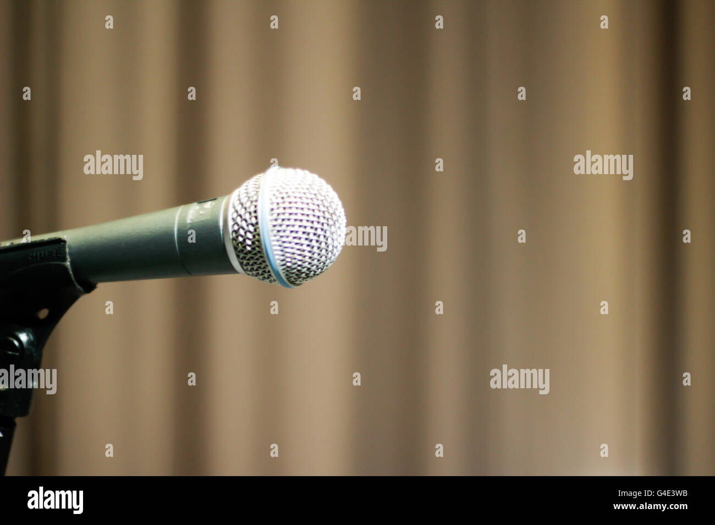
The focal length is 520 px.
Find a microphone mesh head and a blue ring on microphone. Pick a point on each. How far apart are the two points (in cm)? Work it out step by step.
Microphone mesh head: pixel (289, 226), depth: about 22.4 cm
Blue ring on microphone: pixel (267, 225), depth: about 21.5 cm
Gap in the image plane: about 0.8 cm
Depth gap = 22.4 - 21.5 = 0.9 cm
Distance = sqrt(gap in the image plane^2 + depth gap^2) = sqrt(0.8^2 + 0.9^2) = 1.2 cm
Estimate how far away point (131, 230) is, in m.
0.237
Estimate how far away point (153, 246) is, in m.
0.231
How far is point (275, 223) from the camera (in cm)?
22.0
